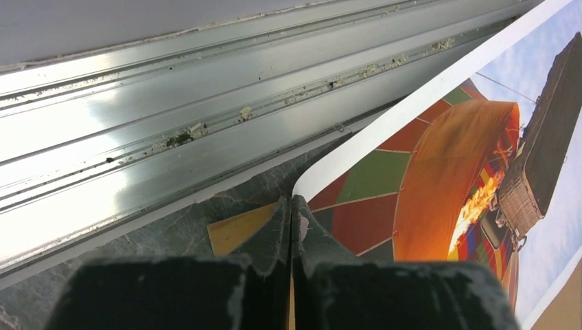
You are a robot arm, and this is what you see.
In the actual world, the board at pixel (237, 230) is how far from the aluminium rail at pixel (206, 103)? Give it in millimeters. 69 mm
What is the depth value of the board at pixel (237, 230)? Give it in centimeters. 15.0 cm
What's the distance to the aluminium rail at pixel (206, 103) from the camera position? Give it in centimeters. 15.7 cm
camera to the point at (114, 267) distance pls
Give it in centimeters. 3.4 cm
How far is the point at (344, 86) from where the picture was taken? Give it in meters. 0.191 m
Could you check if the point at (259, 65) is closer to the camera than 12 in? yes
